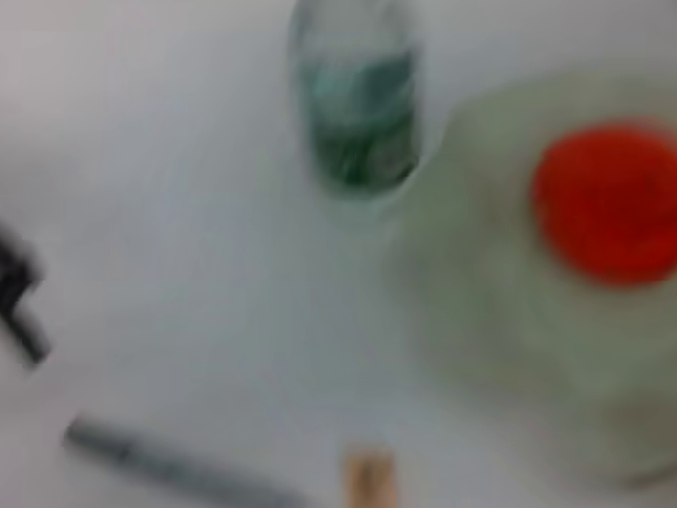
the surface at 529,150 camera range:
42.0 cm
foreground pick, the surface at 403,373 vs the surface at 320,204:
the surface at 403,373
farther of the surface at 33,60 and the surface at 178,381:
the surface at 33,60
the surface at 221,372 camera depth:
39.4 cm
the surface at 170,435 depth value:
37.8 cm
